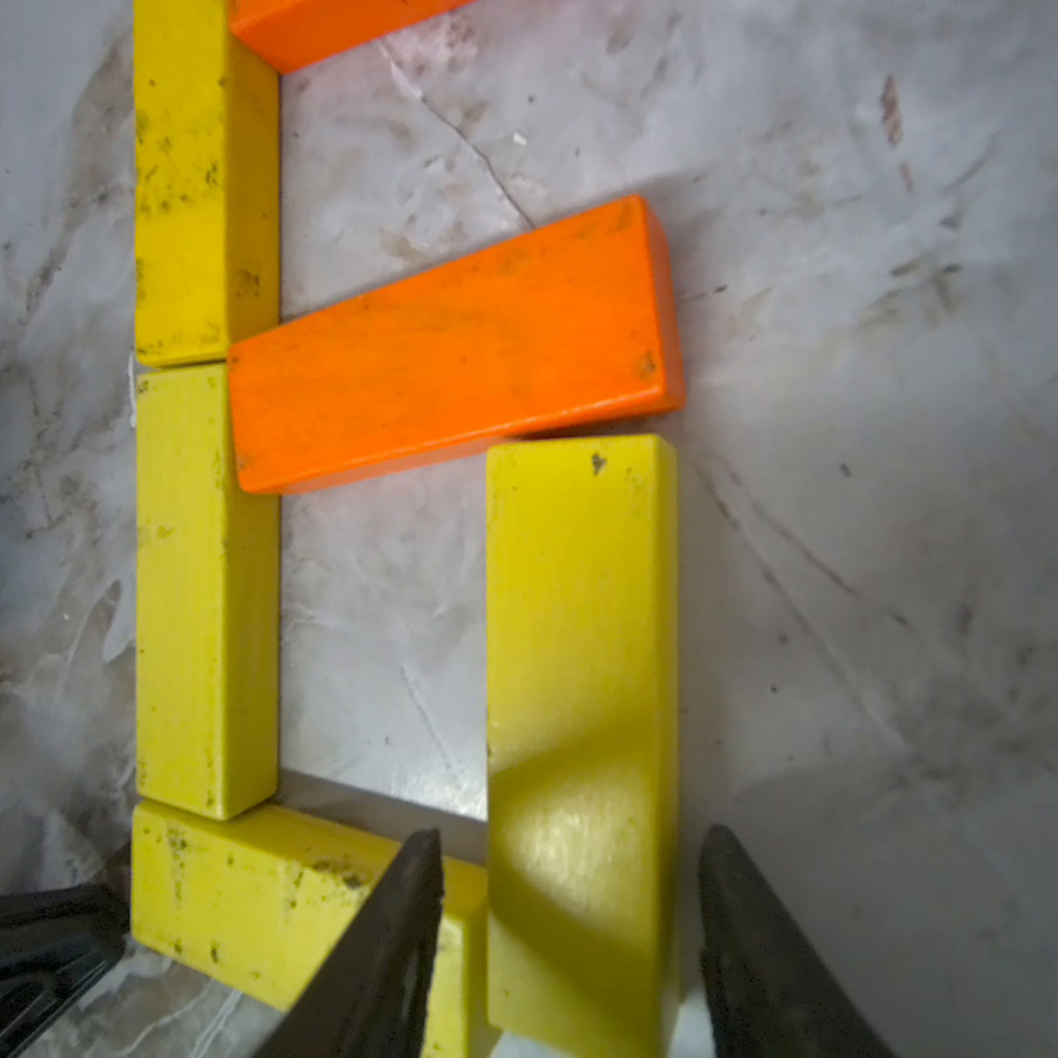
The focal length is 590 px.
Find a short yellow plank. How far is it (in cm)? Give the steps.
Location: (204, 526)
Endpoints: (138, 591), (278, 591)
Apparent span = 278 - 138 = 140 px
Actual span ≈ 3.1 cm
Distance = focal length * actual span / apparent span = 590 * 3.1 / 140 = 13.1 cm
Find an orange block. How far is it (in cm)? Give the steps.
Location: (527, 339)
Endpoints: (432, 270), (473, 453)
Apparent span = sqrt((473 - 432)^2 + (453 - 270)^2) = 188 px
Actual span ≈ 3.0 cm
Distance = focal length * actual span / apparent span = 590 * 3.0 / 188 = 9.4 cm
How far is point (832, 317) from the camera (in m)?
0.090
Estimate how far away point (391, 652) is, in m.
0.122
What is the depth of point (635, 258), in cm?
8.6
